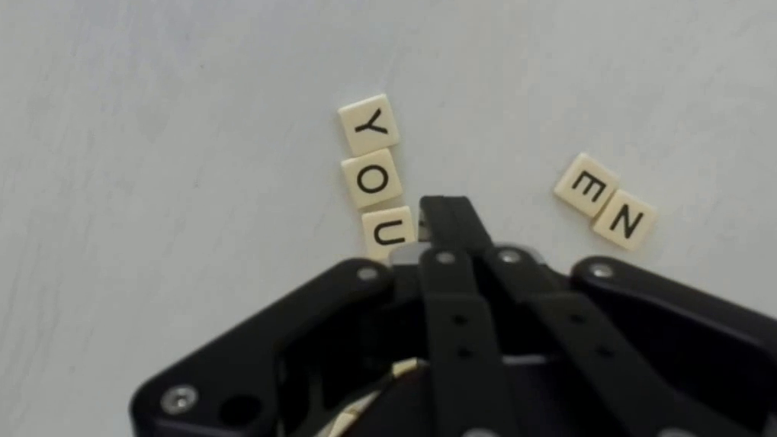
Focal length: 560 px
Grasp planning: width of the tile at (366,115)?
1.8 cm
